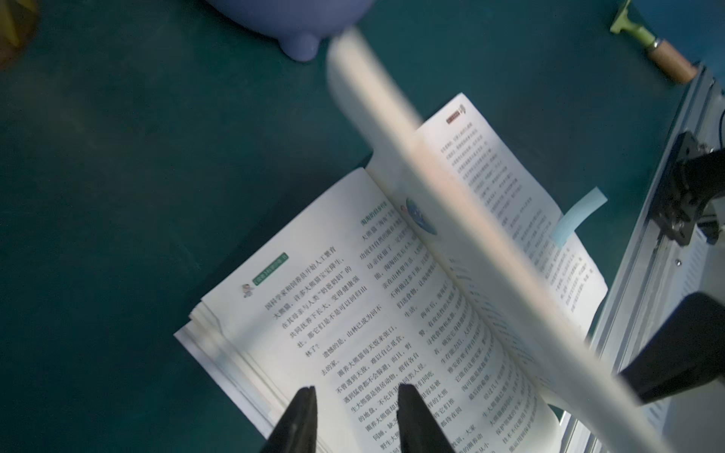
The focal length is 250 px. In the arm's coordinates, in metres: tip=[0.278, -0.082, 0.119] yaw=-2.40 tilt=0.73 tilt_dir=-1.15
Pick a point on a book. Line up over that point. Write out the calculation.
Book: at (416, 282)
Going straight down, the gripper lands at: (322, 335)
Offset right in the picture ≈ 0.078 m
Offset up in the picture ≈ 0.037 m
Picture right, in the arm's axes = (cos(yaw), sin(yaw)) = (cos(-2.40), sin(-2.40)) = (-0.737, -0.675)
Picture up, in the arm's axes = (-sin(yaw), cos(yaw)) = (0.675, -0.737)
Move = offset right · picture right + offset up · picture up = 0.078 · (-0.737, -0.675) + 0.037 · (0.675, -0.737) = (-0.033, -0.080) m
Target = tip + move = (0.278, -0.082) + (-0.033, -0.080) = (0.245, -0.162) m
Distance to move = √((-0.033)² + (-0.080)²) = 0.087 m
Lined up already (within 0.02 m)? 0.087 ≥ 0.02, so no
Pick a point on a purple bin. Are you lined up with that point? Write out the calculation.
Purple bin: at (298, 22)
Going straight down, the gripper lands at: (322, 335)
Offset right in the picture ≈ -0.030 m
Offset up in the picture ≈ 0.220 m
Picture right, in the arm's axes = (cos(yaw), sin(yaw)) = (cos(-2.40), sin(-2.40)) = (-0.737, -0.675)
Picture up, in the arm's axes = (-sin(yaw), cos(yaw)) = (0.675, -0.737)
Move = offset right · picture right + offset up · picture up = -0.030 · (-0.737, -0.675) + 0.220 · (0.675, -0.737) = (0.171, -0.142) m
Target = tip + move = (0.278, -0.082) + (0.171, -0.142) = (0.449, -0.224) m
Distance to move = √(0.171² + (-0.142)²) = 0.222 m
Lined up (within 0.02 m)? 0.222 ≥ 0.02, so no
